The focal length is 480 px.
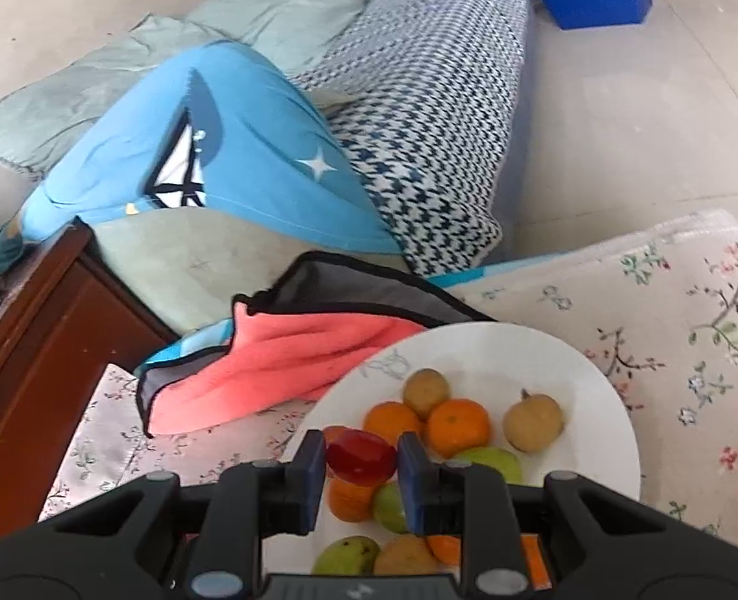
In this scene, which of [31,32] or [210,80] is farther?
[31,32]

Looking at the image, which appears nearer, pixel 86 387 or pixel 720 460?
pixel 720 460

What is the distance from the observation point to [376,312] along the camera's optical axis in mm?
316

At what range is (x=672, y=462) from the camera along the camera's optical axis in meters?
0.181

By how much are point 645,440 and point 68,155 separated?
527 mm

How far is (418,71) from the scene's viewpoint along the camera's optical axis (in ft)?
1.990

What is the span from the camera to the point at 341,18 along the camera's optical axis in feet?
3.567

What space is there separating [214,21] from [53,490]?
100.1 centimetres

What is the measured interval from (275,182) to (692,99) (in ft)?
3.239

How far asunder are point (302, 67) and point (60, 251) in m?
0.725

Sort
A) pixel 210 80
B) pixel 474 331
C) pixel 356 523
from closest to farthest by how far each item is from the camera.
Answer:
pixel 356 523 < pixel 474 331 < pixel 210 80

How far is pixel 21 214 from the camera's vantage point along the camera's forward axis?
1.636 feet

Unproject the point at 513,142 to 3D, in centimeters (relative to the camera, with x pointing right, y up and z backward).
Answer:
(25.5, 28.1, -80.0)

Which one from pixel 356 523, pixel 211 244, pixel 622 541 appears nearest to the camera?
pixel 622 541

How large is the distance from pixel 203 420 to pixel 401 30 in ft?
2.527

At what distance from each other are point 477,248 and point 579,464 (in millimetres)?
362

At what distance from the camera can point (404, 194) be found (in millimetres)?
426

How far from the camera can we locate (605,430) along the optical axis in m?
0.198

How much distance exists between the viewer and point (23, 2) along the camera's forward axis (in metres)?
0.696

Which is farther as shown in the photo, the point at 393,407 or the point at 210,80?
the point at 210,80

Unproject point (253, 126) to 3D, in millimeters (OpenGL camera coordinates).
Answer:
(-81, 123, -319)

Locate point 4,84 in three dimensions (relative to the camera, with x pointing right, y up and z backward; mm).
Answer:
(-700, 433, -671)

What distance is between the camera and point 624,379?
0.733 feet
